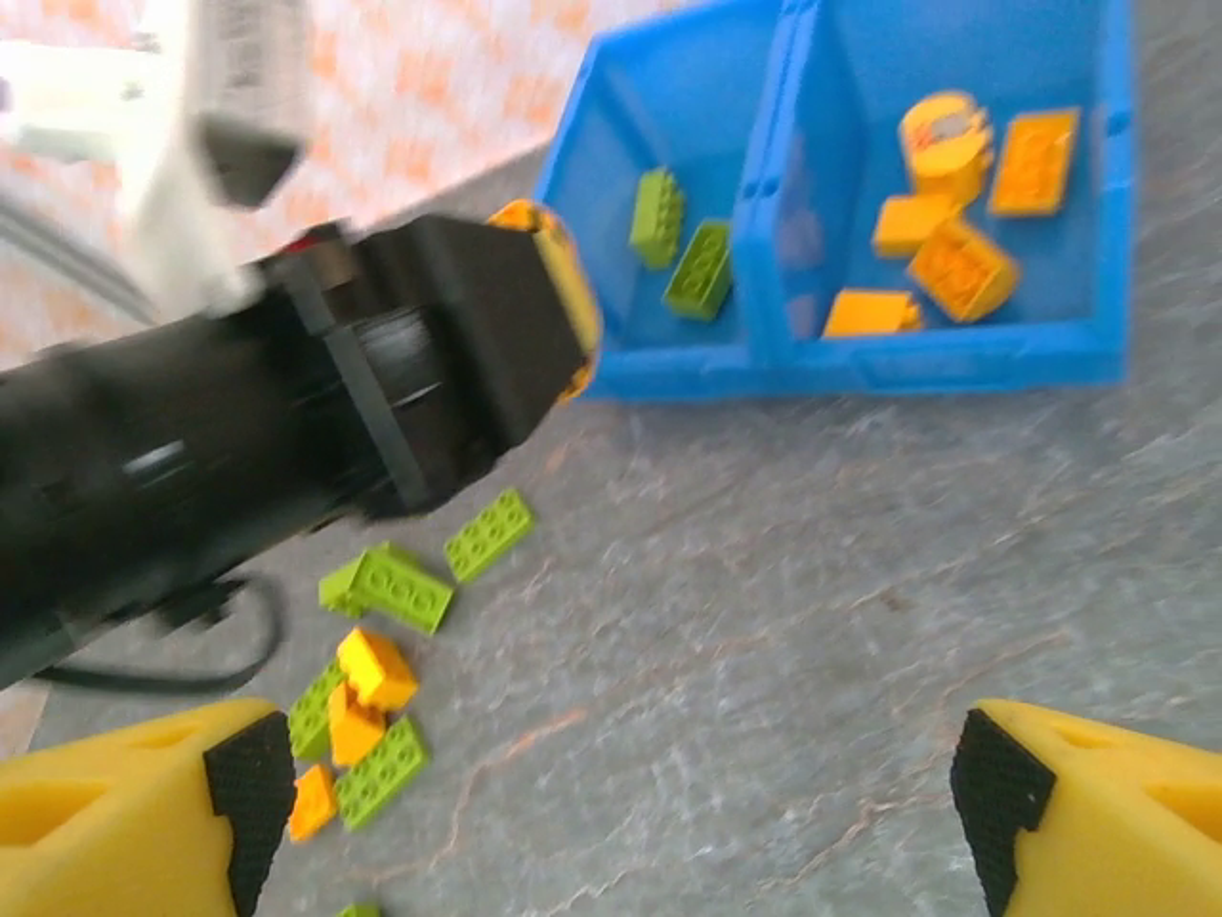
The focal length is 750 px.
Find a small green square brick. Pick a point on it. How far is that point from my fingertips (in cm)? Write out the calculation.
Where the fingertips would meet: pixel (621, 733), depth ≈ 9.3 cm
Small green square brick: pixel (392, 765), depth ≈ 44.2 cm
Forward = object depth − fingertip depth = 44.2 − 9.3 = 34.9 cm
Right of the fingertips ≈ -13.5 cm
Down from the fingertips ≈ 15.1 cm
Straight-line distance = √(forward² + right² + down²) = √(34.9² + (-13.5)² + 15.1²) = 40.4 cm
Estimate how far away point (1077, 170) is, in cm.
40.0
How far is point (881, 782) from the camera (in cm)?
32.6
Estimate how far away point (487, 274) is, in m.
0.186
